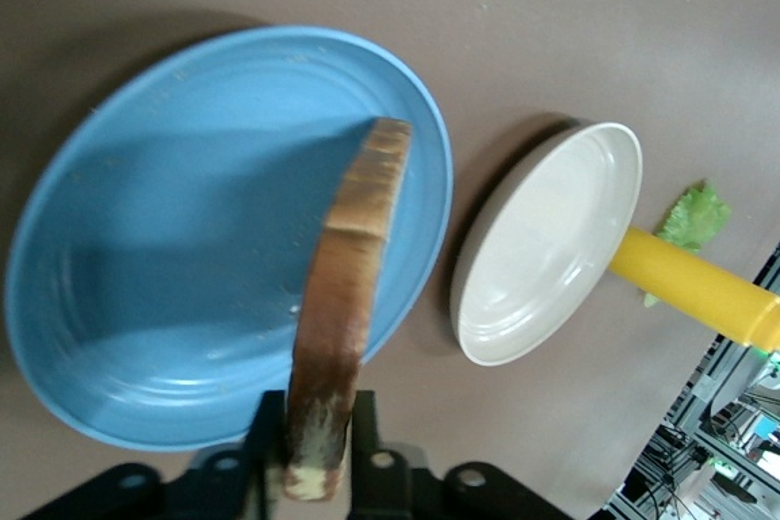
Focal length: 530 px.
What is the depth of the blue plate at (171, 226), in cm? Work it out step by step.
Real span: about 19.5 cm
Edge pixels: (18, 360), (435, 105)
Span in the image = sqrt((435 - 18)^2 + (360 - 105)^2) = 489 px
Depth = focal length * real span / span in the image = 530 * 19.5 / 489 = 21.1 cm
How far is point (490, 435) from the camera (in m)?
0.56
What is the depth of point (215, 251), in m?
0.23
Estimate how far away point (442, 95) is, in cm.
27.4
